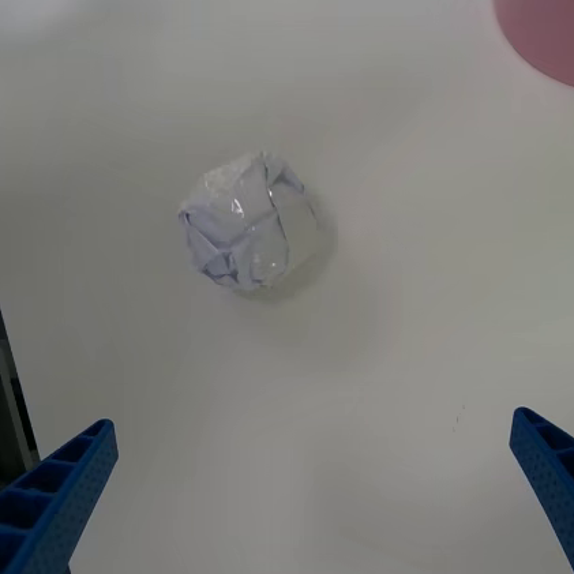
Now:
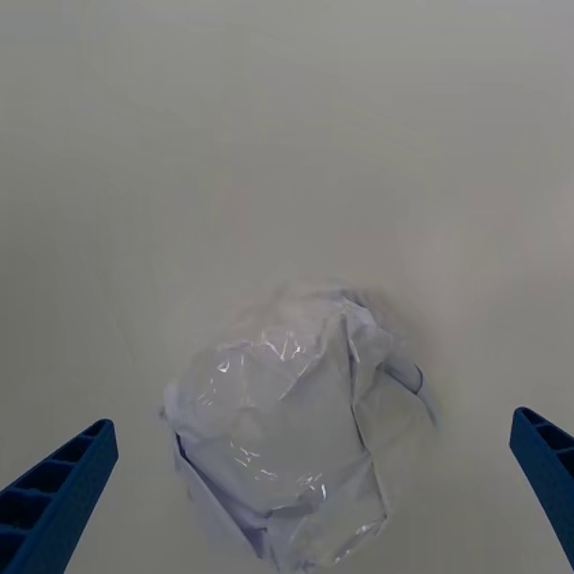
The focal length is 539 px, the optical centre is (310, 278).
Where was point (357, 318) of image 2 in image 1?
[269, 153]
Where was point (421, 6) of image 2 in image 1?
[312, 33]
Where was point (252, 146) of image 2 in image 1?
[222, 111]
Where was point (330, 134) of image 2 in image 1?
[265, 102]
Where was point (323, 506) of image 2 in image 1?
[256, 233]
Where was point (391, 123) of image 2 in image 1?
[298, 94]
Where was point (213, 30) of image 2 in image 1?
[197, 53]
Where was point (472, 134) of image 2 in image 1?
[342, 96]
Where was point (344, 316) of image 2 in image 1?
[262, 152]
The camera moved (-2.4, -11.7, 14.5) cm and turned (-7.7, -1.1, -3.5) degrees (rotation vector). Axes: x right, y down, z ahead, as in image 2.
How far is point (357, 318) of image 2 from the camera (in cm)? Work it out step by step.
Same point in image 1: (269, 153)
Lens distortion: small
With the camera's turn undone = (269, 153) rotated by (7.7, 1.1, 3.5) degrees = (288, 72)
Disparity in y = 72 - 318 = -246 px
Pixels from centre = 72 - 278 = -206 px
Depth = (focal length * move down - pixels from centre * move ahead) / disparity = (539 * (-11.7) - (-206) * 14.5) / (-246) = (-6306.3 - (-2987)) / (-246) = -3319.3 / (-246) = 13.5 cm
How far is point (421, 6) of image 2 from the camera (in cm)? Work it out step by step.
Same point in image 1: (312, 33)
Lens distortion: small
With the camera's turn undone = (312, 33) rotated by (7.7, 1.1, 3.5) degrees = (341, -60)
Disparity in x = 341 - 421 = -80 px
Pixels from centre = 341 - 310 = 31 px
Depth = (focal length * move right - pixels from centre * move ahead) / disparity = (539 * (-2.4) - 31 * 14.5) / (-80) = (-1293.6 - 449.5) / (-80) = -1743.1 / (-80) = 21.8 cm
